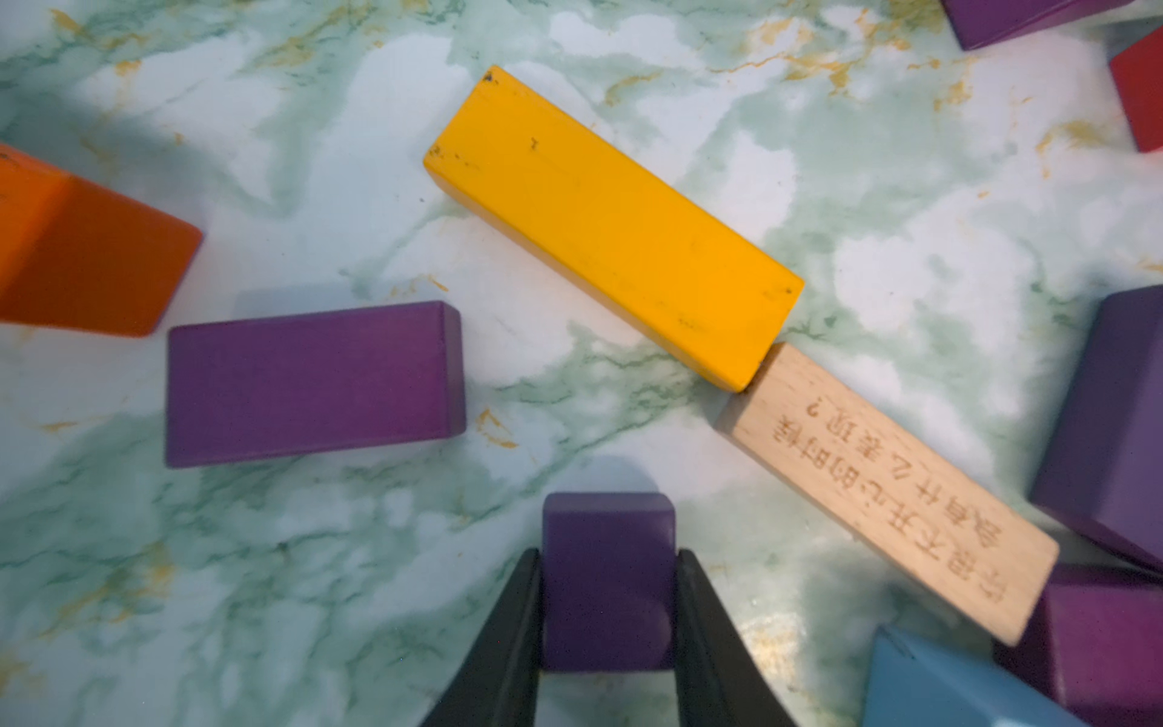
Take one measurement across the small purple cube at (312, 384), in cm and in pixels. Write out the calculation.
Real size ≈ 2.8 cm
Opposite edges: (305, 314), (319, 451)
Size in pixels = √((319 - 305)² + (451 - 314)²) = 138 px
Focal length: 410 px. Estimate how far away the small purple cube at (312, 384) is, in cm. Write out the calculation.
Distance from the camera = focal length · real size / size in pixels = 410 · 2.8 / 138 = 8.3 cm
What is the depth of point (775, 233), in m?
0.115
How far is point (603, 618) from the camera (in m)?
0.085
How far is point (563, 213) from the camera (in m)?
0.096
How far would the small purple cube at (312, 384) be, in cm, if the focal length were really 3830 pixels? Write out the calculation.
Distance from the camera = focal length · real size / size in pixels = 3830 · 2.8 / 138 = 77.7 cm
